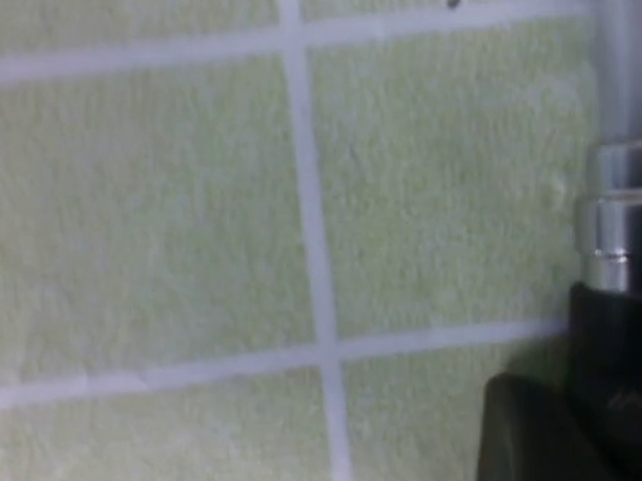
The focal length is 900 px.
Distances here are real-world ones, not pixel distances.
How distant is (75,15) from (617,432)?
0.085 metres

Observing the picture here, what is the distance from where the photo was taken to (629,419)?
0.109 meters

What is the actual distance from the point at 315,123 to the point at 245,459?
0.049m

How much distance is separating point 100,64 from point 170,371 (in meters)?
0.043

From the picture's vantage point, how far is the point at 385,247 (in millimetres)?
123

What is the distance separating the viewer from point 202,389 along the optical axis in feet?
0.416

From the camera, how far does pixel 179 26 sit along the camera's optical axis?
0.117 meters

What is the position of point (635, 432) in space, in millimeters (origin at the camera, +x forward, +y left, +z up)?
(109, -37, -23)

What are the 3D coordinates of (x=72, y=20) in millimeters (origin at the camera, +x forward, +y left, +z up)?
(117, 32, 28)

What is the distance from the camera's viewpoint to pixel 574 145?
0.121 metres

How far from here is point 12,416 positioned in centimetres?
12.7

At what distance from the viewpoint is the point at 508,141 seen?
0.120 meters

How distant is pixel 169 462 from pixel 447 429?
0.040 m

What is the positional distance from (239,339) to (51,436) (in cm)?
3.1

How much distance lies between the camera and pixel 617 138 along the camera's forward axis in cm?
11.6

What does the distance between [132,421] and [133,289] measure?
0.020m

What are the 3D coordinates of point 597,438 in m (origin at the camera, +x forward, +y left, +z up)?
(0.110, -0.033, -0.024)

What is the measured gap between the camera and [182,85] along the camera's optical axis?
0.119 m
